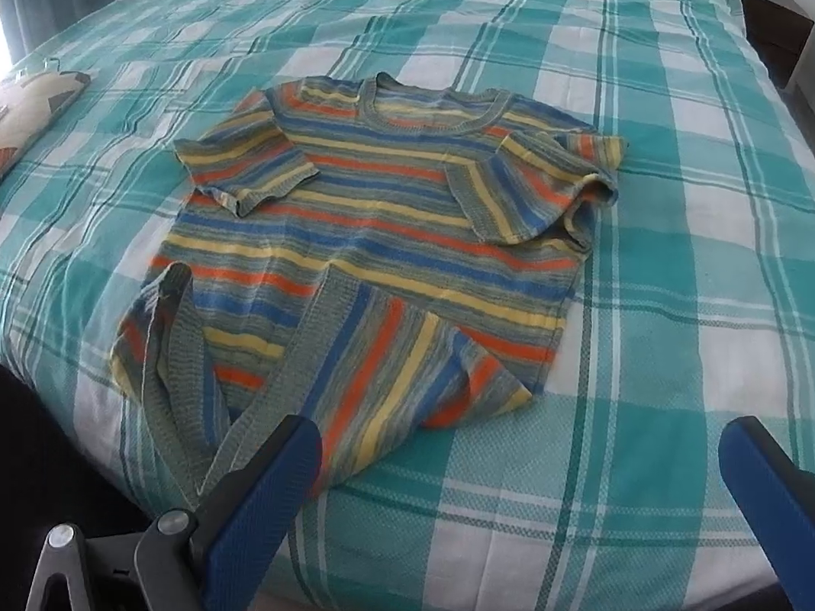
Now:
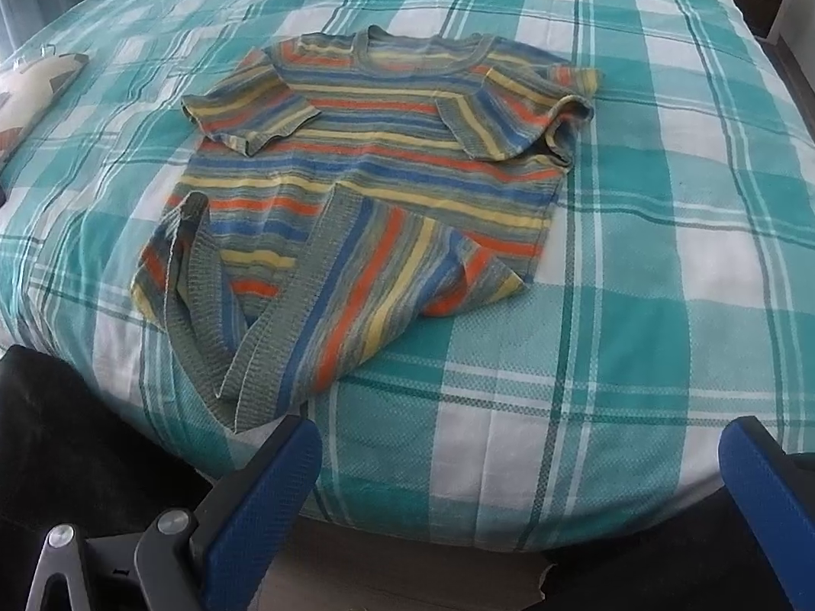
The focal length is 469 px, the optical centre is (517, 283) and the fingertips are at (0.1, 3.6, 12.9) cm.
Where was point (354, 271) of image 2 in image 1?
[347, 370]
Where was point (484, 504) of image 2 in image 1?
out of view
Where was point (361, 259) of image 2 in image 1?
[355, 357]
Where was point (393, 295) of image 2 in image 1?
[389, 403]
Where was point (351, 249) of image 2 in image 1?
[344, 344]
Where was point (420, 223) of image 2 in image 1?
[421, 319]
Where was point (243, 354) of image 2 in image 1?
[225, 453]
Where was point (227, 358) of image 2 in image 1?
[208, 454]
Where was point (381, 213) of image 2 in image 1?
[379, 303]
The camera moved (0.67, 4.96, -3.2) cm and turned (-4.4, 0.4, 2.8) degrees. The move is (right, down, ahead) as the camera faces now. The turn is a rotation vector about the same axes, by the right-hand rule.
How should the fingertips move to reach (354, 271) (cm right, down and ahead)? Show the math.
In image 1: (347, 370)
Lens distortion: too large to triangulate
Depth by eye ~ 32.6 cm
Right of the camera ~ -11.9 cm
Down from the camera ~ -0.9 cm
From the fingertips = (right, down, depth) - fingertips = (-11.9, -0.9, 32.6) - (0.1, 3.6, 12.9) = (-12.0, -4.5, 19.7) cm
If I closed now, would that point be between the fingertips? no
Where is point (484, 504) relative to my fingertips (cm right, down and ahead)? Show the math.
In image 1: out of view, so can't triangulate
Depth by eye ~ 30.9 cm
Right of the camera ~ -2.4 cm
Down from the camera ~ 15.8 cm
From the fingertips = (right, down, depth) - fingertips = (-2.4, 15.8, 30.9) - (0.1, 3.6, 12.9) = (-2.5, 12.2, 18.0) cm
If I closed now, would that point be between the fingertips? no
